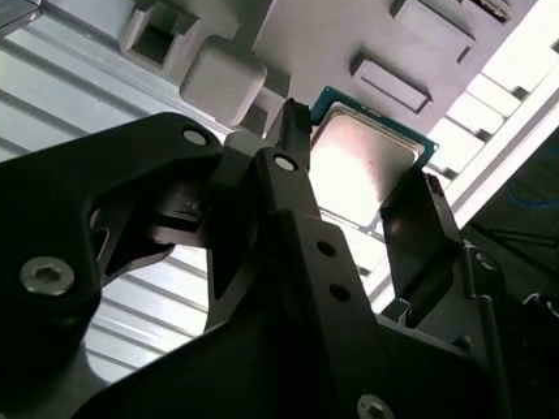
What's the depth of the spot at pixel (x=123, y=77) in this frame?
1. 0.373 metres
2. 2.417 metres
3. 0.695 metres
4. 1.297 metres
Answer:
1. 0.373 metres
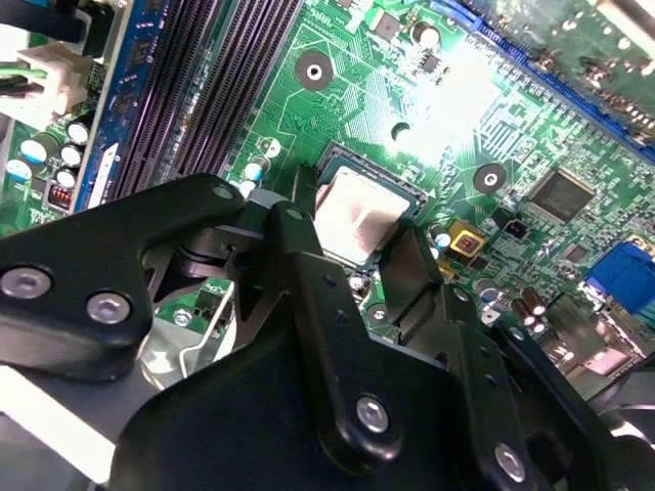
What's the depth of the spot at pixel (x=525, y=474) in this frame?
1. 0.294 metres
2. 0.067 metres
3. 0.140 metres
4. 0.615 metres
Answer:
2. 0.067 metres
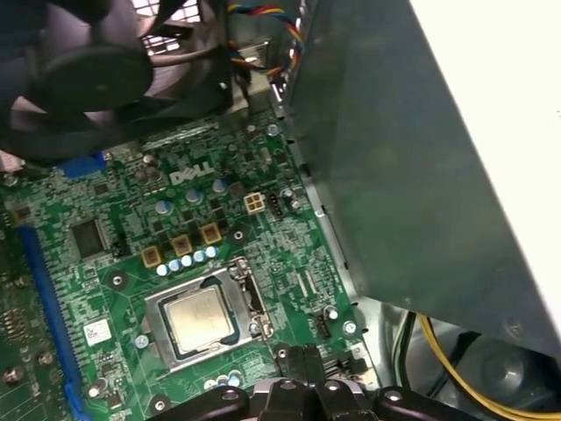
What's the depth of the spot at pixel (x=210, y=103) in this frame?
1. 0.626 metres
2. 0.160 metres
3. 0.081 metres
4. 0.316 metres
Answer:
2. 0.160 metres
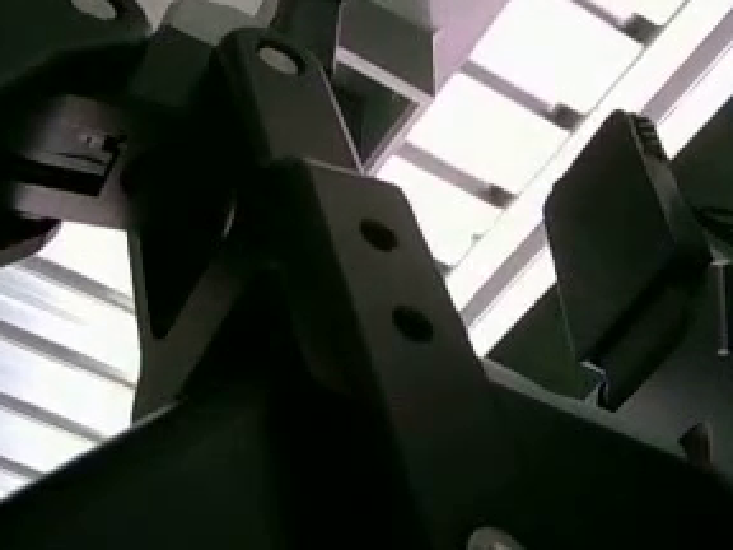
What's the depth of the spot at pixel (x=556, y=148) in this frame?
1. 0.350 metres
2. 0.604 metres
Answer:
1. 0.350 metres
